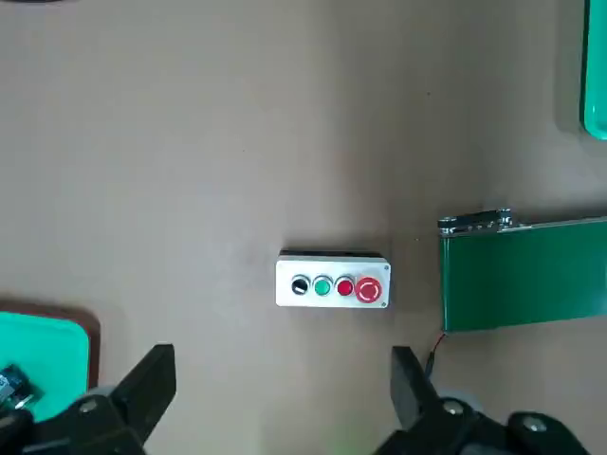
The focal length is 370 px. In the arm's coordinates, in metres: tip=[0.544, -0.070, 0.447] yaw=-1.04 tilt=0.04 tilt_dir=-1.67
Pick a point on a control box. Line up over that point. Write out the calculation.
Control box: pixel (332, 282)
Spot straight below the gripper: (294, 222)
Gap right in the picture: about 0.055 m
Gap up in the picture: about -0.082 m
Picture right, in the arm's axes = (cos(yaw), sin(yaw)) = (cos(-1.04), sin(-1.04)) = (0.506, -0.862)
Picture up, in the arm's axes = (-sin(yaw), cos(yaw)) = (0.862, 0.506)
Move = gap right * picture right + gap up * picture up = 0.055 * (0.506, -0.862) + (-0.082) * (0.862, 0.506) = (-0.043, -0.089) m
New position = tip + move = (0.544, -0.070) + (-0.043, -0.089) = (0.501, -0.159) m
Distance to move = sqrt((-0.043)^2 + (-0.089)^2) = 0.099 m
Already lined up (within 0.02 m)? 0.099 >= 0.02, so no
